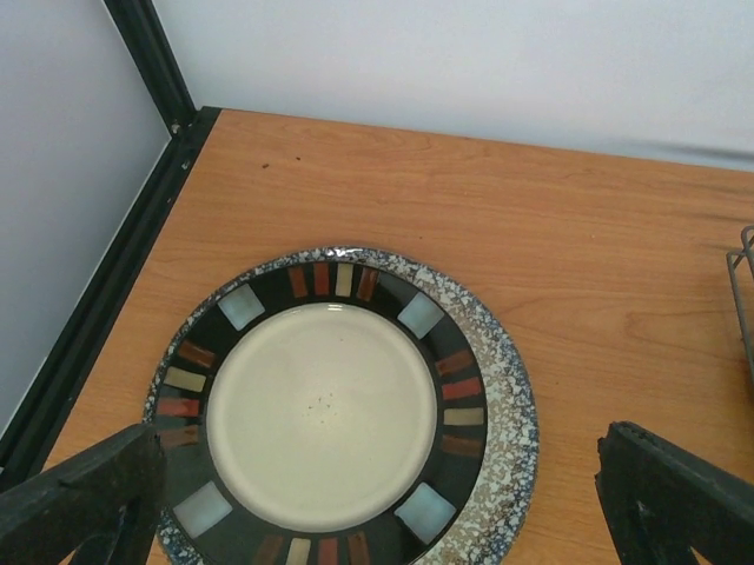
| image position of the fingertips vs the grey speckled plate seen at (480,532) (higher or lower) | higher |
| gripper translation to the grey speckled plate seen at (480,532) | right 6.5 cm, then down 19.3 cm, then forward 12.6 cm |
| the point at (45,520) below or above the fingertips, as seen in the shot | below |
